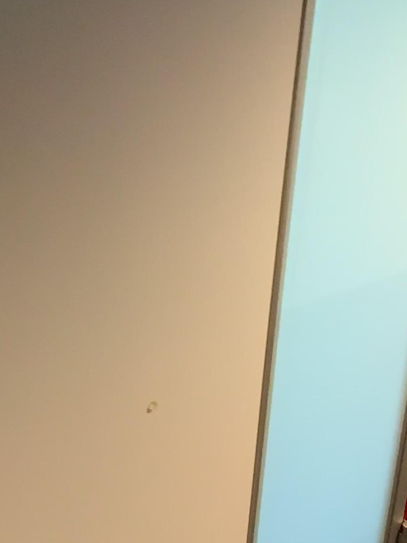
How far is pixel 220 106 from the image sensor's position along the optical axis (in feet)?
3.13

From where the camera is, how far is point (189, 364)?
1.07m

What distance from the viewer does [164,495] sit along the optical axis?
44.3 inches

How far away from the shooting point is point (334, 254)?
125cm

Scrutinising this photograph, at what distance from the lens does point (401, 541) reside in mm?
1772

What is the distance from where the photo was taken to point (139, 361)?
100 centimetres

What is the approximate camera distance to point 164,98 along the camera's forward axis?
89 cm

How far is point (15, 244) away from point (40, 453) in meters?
0.28

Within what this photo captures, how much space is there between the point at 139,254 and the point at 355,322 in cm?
56

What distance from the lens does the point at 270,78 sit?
997 mm

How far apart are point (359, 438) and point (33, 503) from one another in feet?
2.50

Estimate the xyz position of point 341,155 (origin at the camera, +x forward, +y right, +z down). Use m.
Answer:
(1.18, 0.22, -0.18)

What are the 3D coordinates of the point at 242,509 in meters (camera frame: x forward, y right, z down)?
(1.29, 0.06, 0.40)

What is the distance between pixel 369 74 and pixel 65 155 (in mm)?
570

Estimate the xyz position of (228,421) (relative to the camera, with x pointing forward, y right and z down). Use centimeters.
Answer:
(118, 4, 23)

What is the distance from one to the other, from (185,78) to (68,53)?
171 mm

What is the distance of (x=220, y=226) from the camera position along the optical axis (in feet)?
3.36
